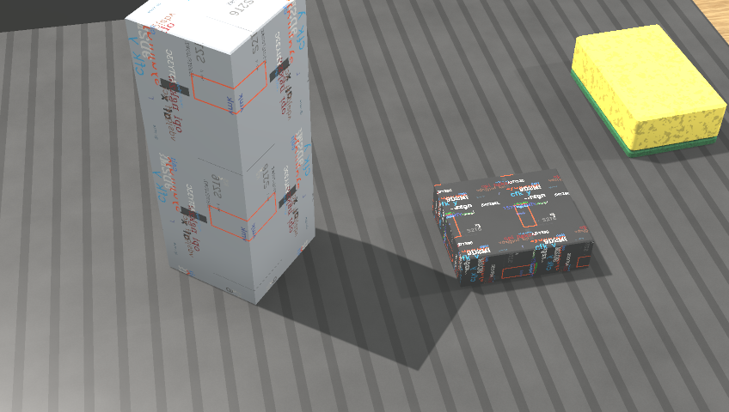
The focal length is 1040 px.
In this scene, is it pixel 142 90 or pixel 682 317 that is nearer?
pixel 142 90

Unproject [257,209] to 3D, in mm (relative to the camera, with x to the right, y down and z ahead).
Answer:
(-64, 2, 622)

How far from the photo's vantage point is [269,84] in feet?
1.908

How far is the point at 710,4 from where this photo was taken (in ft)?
7.508

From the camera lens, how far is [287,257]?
2.245 ft

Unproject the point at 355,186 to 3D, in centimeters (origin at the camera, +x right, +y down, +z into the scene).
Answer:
(-0.7, -1.4, 75.1)

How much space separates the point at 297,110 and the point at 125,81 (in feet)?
0.893

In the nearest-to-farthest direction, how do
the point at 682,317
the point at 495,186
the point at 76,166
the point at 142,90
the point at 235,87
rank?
the point at 235,87 → the point at 142,90 → the point at 682,317 → the point at 495,186 → the point at 76,166

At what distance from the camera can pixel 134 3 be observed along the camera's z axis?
3.497 ft

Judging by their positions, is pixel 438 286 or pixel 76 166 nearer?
pixel 438 286

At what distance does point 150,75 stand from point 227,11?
0.058 meters

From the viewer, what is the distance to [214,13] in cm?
56.2

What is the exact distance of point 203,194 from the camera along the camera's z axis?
621 millimetres

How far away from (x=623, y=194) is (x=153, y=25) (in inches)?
14.42

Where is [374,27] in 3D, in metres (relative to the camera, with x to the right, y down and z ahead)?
(0.009, -0.156, 0.904)

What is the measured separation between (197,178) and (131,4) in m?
0.510

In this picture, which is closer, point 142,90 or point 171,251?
point 142,90

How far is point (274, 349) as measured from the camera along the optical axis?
64.0cm

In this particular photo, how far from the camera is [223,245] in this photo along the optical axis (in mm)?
643

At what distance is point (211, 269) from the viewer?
667mm

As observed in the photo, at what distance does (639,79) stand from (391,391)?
328mm

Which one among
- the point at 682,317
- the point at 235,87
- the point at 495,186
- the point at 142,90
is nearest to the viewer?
the point at 235,87

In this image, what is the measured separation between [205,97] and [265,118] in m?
0.041
